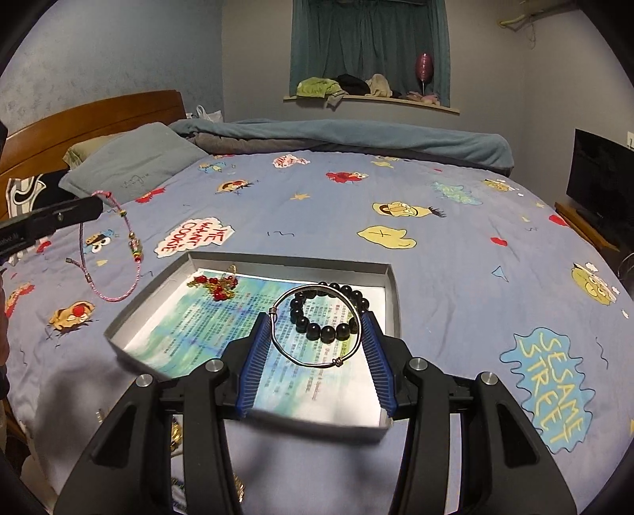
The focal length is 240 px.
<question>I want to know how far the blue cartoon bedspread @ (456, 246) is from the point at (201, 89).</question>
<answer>230.5 cm</answer>
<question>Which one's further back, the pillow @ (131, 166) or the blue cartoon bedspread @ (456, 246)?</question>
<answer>the pillow</answer>
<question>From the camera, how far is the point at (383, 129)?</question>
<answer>99.0 cm</answer>
